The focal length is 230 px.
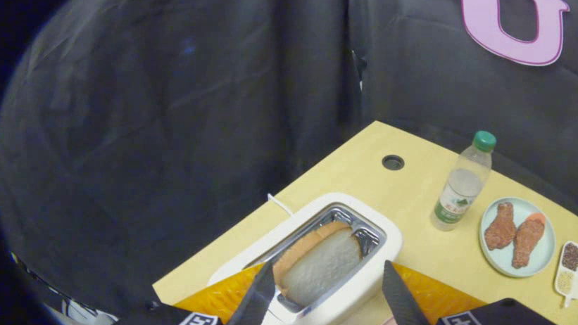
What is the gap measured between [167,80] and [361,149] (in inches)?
19.61

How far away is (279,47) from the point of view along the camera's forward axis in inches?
19.90

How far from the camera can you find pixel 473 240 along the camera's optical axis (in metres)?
0.301

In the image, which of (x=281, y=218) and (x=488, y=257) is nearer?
(x=488, y=257)

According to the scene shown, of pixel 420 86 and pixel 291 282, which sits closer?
pixel 291 282

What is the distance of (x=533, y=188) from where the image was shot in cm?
37.7

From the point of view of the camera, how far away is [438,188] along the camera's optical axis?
41.1 centimetres

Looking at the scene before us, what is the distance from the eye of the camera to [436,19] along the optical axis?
36.2 cm

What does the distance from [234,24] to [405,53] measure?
0.437 m

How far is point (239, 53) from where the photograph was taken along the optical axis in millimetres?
461

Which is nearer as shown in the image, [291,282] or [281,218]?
[291,282]

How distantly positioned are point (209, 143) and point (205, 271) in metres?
0.328

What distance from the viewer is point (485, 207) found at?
34.2 centimetres

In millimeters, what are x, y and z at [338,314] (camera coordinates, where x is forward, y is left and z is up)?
(157, -36, -154)

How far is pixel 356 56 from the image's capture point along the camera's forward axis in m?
0.592

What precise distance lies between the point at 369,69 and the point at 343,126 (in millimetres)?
236

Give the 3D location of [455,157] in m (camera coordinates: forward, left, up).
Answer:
(0.467, -0.411, 0.020)

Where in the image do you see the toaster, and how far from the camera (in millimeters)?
[344, 309], 160 millimeters
